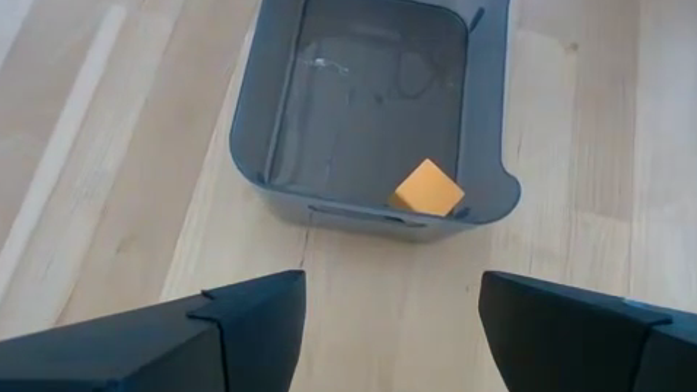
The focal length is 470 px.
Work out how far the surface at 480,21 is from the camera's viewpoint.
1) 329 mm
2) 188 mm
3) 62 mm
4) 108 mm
1) 329 mm
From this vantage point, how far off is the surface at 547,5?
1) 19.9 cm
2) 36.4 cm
2) 36.4 cm
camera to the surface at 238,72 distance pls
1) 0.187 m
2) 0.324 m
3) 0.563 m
2) 0.324 m
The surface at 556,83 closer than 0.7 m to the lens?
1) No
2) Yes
2) Yes
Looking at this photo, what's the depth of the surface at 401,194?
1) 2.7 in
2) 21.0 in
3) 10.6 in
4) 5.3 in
3) 10.6 in
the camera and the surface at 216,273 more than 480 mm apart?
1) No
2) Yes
1) No
